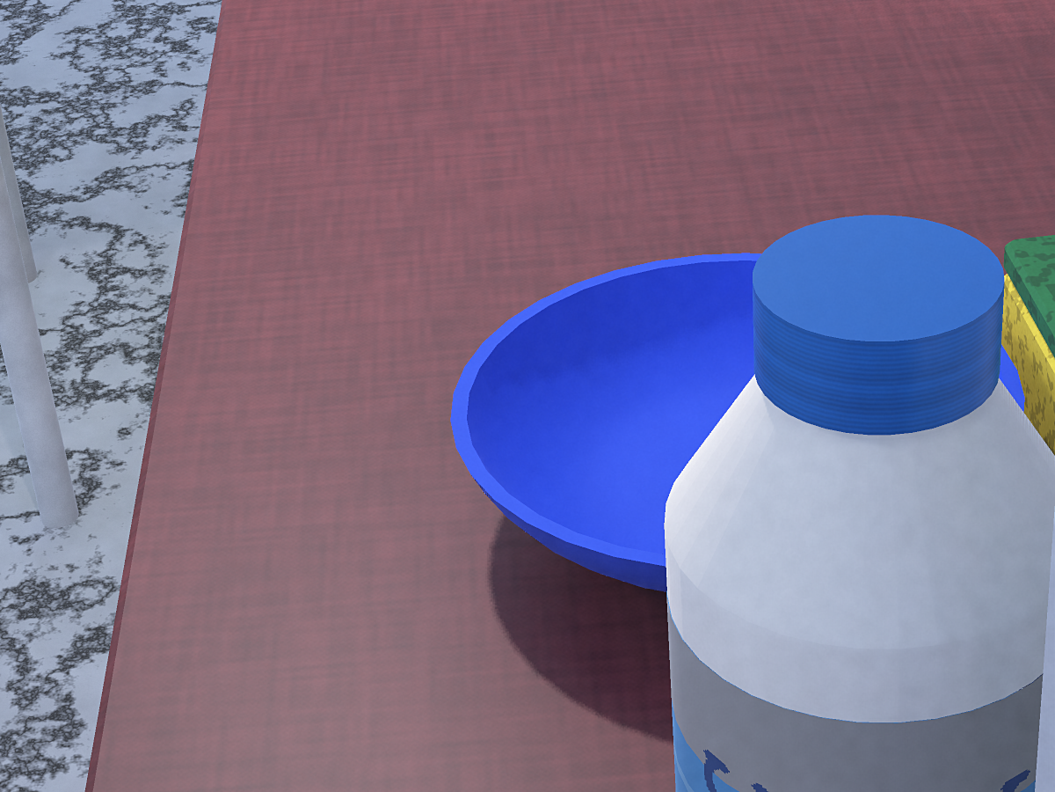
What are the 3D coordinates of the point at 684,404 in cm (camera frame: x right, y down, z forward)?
(3.1, 0.2, 45.6)

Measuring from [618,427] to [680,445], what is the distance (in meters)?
0.014

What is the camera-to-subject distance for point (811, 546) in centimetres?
27.3

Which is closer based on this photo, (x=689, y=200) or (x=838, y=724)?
(x=838, y=724)

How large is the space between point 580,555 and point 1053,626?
0.474ft

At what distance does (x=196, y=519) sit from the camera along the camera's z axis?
17.41 inches

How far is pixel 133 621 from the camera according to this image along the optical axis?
1.367 ft

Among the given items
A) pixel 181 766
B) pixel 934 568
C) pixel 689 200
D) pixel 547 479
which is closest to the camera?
pixel 934 568

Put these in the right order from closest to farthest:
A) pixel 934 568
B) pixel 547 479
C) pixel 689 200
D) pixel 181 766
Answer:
pixel 934 568
pixel 181 766
pixel 547 479
pixel 689 200

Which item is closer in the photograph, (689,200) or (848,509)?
(848,509)

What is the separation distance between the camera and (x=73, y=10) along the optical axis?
2.513m

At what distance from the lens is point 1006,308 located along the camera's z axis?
0.447 meters

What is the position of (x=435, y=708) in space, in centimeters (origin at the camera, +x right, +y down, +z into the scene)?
(-1.6, 5.4, 39.1)

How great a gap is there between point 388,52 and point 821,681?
14.66 inches

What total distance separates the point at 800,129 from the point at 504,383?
15.4 cm

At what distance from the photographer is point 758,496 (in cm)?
27.8

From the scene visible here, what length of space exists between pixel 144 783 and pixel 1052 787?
170 millimetres

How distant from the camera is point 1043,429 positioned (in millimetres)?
430

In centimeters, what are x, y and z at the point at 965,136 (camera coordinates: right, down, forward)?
(10.6, -6.3, 55.3)

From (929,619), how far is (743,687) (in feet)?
0.087

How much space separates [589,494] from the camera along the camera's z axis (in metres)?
0.433

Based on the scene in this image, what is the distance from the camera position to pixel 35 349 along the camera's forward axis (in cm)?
161.6
